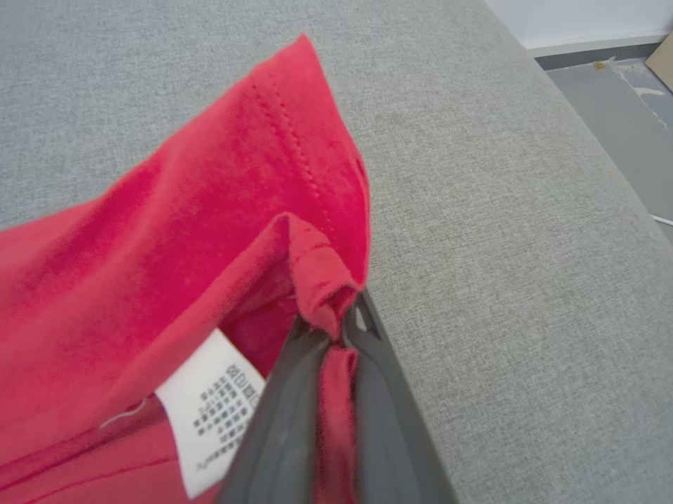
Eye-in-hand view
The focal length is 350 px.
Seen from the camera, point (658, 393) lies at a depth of 5.5 in.
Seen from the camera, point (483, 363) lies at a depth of 5.4 in.
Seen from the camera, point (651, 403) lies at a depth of 5.4 in.
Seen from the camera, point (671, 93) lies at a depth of 30.7 in.
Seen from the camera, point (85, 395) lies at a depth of 4.5 in.
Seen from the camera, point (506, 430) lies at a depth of 5.0 in.
